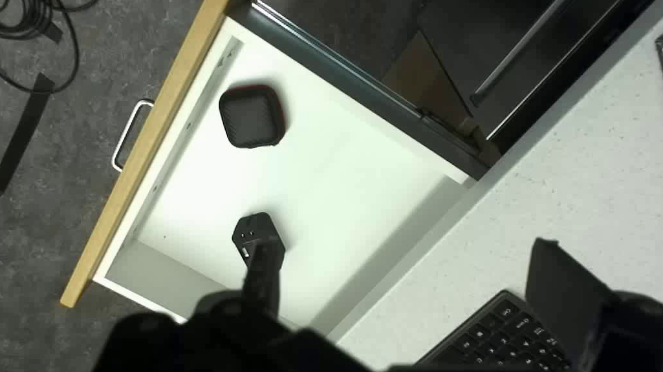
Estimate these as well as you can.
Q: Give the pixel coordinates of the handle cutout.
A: I can't tell, because I don't see any handle cutout.
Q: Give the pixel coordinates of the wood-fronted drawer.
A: (153, 135)
